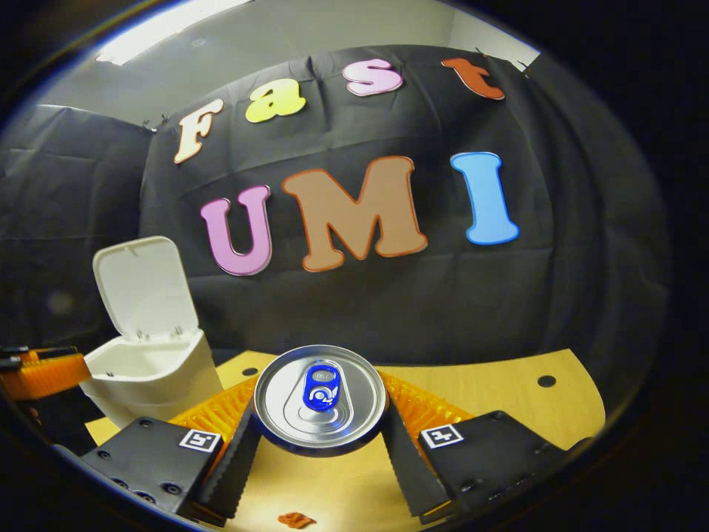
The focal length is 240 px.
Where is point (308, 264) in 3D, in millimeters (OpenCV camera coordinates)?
(-138, -6, 729)

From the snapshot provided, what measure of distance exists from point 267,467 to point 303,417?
1.187 feet

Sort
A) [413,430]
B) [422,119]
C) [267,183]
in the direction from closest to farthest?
1. [413,430]
2. [422,119]
3. [267,183]

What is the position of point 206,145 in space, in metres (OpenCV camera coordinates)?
(-0.542, -0.561, 0.718)

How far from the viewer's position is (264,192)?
28.18 inches

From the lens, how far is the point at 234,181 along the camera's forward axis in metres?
0.731

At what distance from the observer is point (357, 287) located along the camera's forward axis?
0.704m

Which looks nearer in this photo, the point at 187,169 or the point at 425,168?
the point at 425,168

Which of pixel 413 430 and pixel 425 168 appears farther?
pixel 425 168

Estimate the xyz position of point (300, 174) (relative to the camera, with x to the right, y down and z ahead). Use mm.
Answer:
(-153, -326, 698)

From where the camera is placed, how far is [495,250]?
0.599 m

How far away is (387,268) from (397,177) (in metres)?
0.291

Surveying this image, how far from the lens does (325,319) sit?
0.737 m

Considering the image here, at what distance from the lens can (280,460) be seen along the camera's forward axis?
0.276m

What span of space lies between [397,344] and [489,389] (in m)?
0.325

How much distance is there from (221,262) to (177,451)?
783mm

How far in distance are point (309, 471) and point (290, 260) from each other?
645 millimetres

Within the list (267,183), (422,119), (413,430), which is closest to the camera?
(413,430)

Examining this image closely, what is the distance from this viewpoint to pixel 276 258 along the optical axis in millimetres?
748

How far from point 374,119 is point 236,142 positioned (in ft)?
1.635

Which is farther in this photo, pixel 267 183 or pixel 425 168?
pixel 267 183

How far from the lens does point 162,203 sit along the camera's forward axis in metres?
0.803

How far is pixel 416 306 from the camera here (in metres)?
0.670
